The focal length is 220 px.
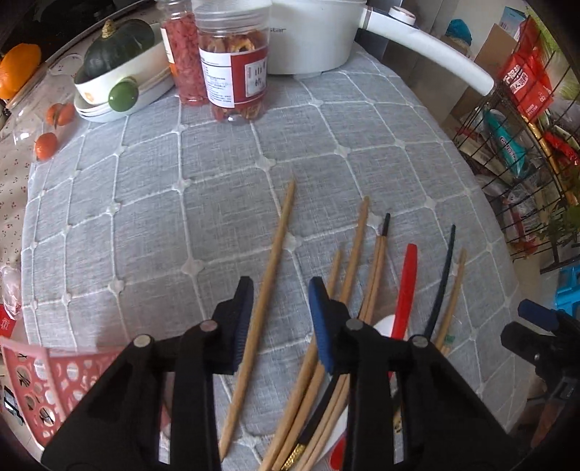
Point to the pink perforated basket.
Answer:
(40, 383)

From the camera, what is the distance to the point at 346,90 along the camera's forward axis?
20.8 cm

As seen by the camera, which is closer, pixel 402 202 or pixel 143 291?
pixel 143 291

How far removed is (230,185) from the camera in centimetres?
16.1

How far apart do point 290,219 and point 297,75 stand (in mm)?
176

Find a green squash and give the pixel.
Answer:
[119,47]

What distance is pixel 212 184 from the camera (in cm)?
16.0

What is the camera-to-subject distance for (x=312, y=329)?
13.2 cm

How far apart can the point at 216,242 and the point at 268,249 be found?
3.6 centimetres

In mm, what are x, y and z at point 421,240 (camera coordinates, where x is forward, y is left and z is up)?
(157, -116, -10)

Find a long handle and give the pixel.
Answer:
(427, 50)

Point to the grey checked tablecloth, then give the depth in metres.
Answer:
(218, 203), 0.156 metres

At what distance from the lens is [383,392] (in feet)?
0.156

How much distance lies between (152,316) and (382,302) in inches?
6.31

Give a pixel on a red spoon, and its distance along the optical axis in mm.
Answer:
(406, 286), 139 mm

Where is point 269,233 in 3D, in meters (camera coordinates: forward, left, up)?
(0.151, 0.008, -0.004)

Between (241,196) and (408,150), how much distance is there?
16.8 centimetres

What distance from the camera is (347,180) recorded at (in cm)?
17.0

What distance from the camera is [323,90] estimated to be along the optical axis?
0.204 m

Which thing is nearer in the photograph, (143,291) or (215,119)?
(143,291)

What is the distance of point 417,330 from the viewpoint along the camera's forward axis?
0.432 feet
